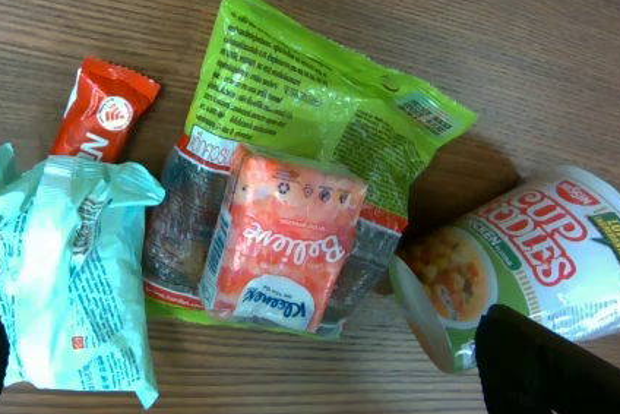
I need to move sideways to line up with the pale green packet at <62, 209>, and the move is 66 mm to the left.
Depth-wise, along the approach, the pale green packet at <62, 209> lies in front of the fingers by 78 mm.
